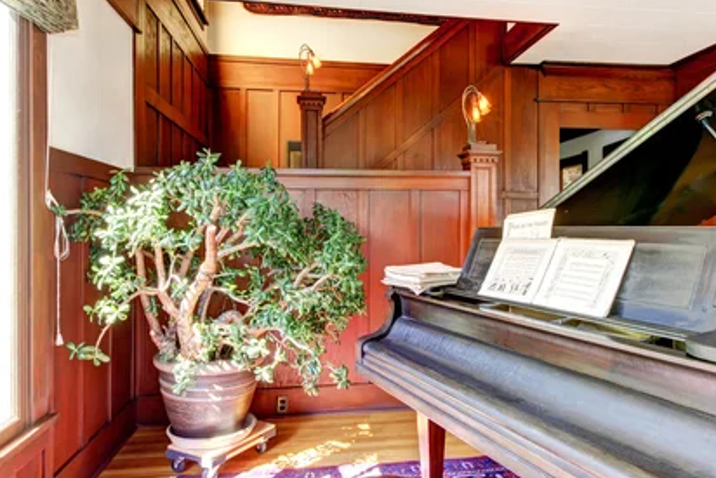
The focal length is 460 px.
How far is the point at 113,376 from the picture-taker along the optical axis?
2539 mm

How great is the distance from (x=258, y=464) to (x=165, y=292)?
97 centimetres

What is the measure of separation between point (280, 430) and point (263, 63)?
12.3 feet

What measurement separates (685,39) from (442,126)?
195 cm

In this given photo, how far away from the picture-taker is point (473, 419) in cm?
121

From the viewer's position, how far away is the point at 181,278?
2.12 m

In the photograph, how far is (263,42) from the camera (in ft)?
16.3

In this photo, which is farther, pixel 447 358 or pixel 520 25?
pixel 520 25

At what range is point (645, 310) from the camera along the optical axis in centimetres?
114

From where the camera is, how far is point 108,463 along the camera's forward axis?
239 centimetres

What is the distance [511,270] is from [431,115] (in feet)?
9.75

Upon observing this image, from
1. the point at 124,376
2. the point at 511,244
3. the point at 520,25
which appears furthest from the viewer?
the point at 520,25

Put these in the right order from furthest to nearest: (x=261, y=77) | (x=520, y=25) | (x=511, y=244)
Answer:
(x=261, y=77), (x=520, y=25), (x=511, y=244)

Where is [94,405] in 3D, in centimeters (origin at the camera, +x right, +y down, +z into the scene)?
(-127, 81, 233)

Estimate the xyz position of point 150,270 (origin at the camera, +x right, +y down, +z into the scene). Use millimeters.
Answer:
(-1068, 161, 2459)

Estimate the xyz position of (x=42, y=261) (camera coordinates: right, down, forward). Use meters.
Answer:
(-1.23, 0.09, 1.89)

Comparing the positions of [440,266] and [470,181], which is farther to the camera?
[470,181]

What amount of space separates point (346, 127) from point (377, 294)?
1.84 metres

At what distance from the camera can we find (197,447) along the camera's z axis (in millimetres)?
2240

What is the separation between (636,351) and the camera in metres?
0.97

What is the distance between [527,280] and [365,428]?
167 centimetres

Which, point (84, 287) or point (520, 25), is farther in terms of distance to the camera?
point (520, 25)

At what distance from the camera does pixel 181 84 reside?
3806 millimetres
